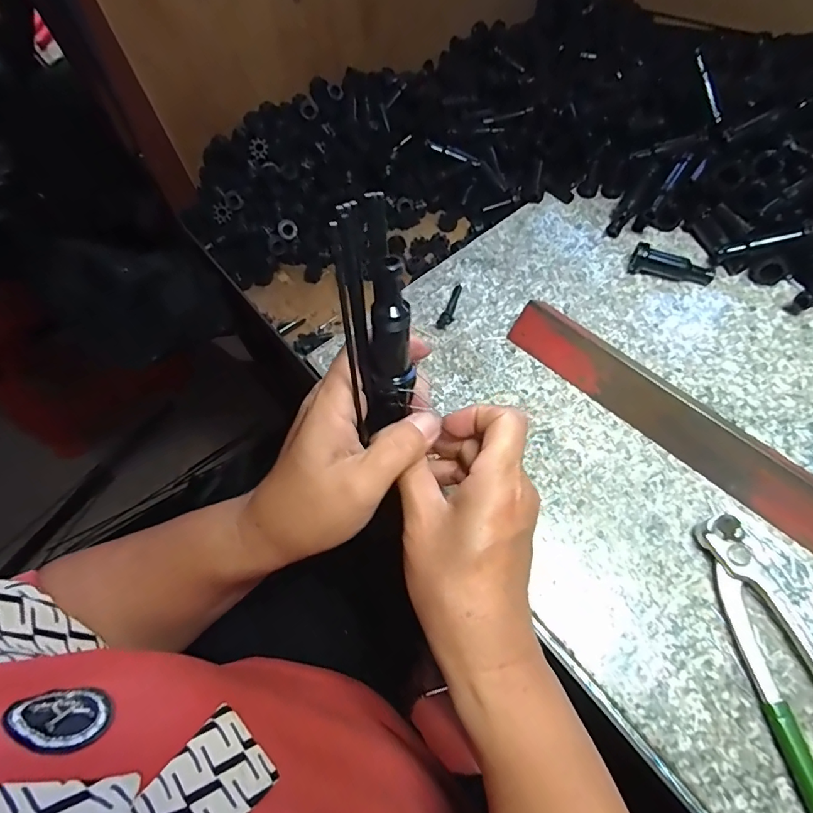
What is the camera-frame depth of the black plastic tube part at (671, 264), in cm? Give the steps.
Edge pixels: (629, 257), (714, 271)
Actual span across the line of sight ~ 7.3 cm
Apparent span = sqrt((714 - 629)**2 + (271 - 257)**2) = 86 px
Focal length ~ 490 px
Depth = focal length * actual span / apparent span = 490 * 7.3 / 86 = 41.6 cm
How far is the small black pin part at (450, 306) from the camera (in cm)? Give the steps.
Edge pixels: (461, 286), (439, 329)
Actual span across the line of sight ~ 4.2 cm
Apparent span = sqrt((461 - 439)**2 + (329 - 286)**2) = 48 px
Depth = focal length * actual span / apparent span = 490 * 4.2 / 48 = 42.9 cm
